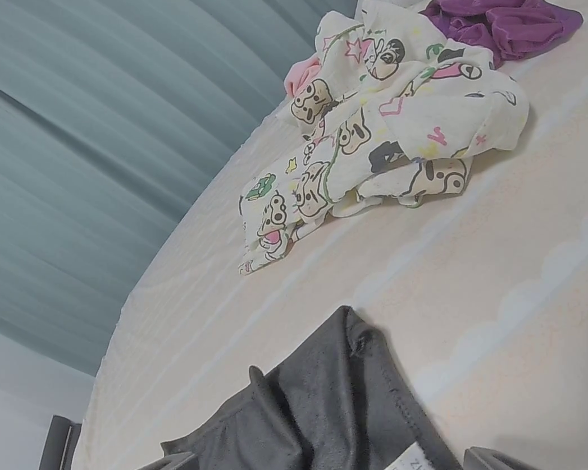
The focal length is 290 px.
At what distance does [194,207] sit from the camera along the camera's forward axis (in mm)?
1198

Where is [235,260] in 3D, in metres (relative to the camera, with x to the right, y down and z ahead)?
(-0.084, 0.035, 0.413)

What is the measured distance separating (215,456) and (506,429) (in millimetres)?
211

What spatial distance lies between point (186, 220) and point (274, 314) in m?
0.987

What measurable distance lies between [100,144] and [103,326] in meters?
1.256

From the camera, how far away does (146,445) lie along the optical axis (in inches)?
12.06

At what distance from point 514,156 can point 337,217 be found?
0.504 ft

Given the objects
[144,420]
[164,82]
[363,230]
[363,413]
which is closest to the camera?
[363,413]

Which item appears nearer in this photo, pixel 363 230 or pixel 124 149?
pixel 363 230

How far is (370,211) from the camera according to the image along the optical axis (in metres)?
0.239

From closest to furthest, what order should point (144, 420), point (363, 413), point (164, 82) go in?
point (363, 413) < point (144, 420) < point (164, 82)

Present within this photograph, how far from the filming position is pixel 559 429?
0.208ft

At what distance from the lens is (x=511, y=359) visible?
0.311ft

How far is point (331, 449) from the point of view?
11.9 centimetres

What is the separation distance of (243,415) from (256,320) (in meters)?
0.095

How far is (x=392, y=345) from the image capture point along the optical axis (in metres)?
0.146

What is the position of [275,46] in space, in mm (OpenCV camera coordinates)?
(-100, -903, 1327)

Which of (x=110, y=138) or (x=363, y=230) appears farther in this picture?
(x=110, y=138)

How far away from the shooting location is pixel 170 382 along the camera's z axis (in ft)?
1.152

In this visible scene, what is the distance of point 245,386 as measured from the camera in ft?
0.719

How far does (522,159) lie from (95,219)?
1883 mm

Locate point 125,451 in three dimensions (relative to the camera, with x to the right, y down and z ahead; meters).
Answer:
(-0.290, 0.331, 0.355)

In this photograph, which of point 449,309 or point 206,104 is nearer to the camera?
point 449,309
